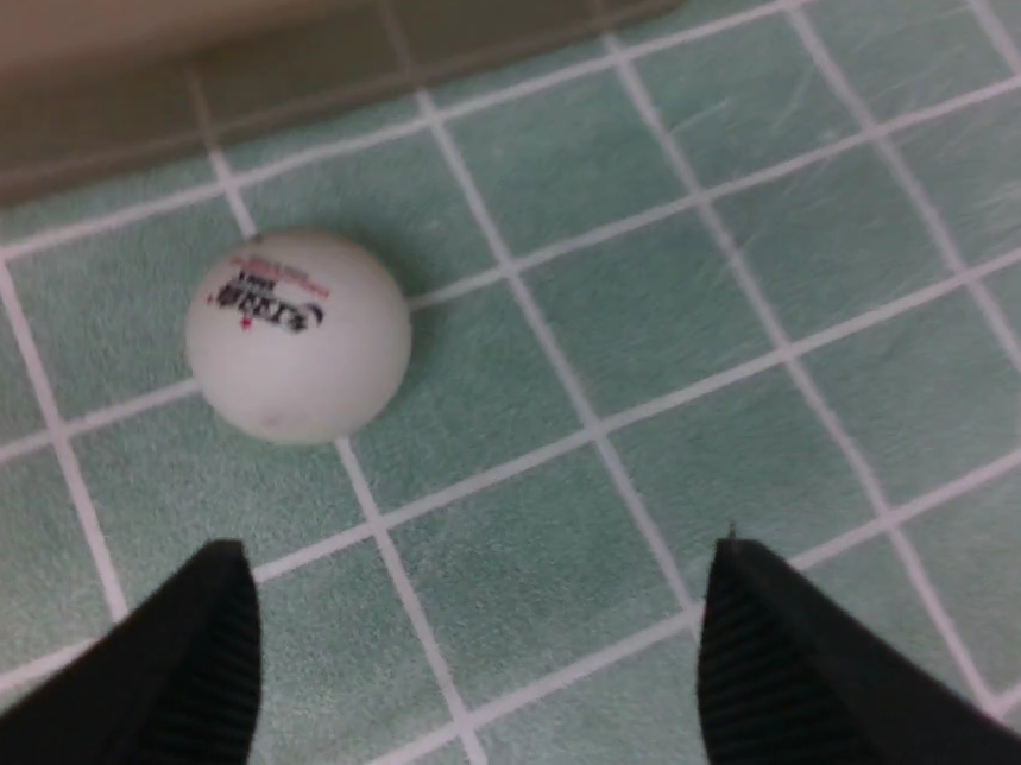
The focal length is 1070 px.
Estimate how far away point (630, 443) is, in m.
0.222
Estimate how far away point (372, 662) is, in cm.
19.9
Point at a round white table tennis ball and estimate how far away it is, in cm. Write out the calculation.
Location: (297, 327)
Opposite edges: (186, 337), (410, 337)
Size in the image = 410 − 186 = 224 px
True size ≈ 3.9 cm
Distance = focal length × true size / size in the image = 1070 × 3.9 / 224 = 18.6 cm
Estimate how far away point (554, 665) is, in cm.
20.4
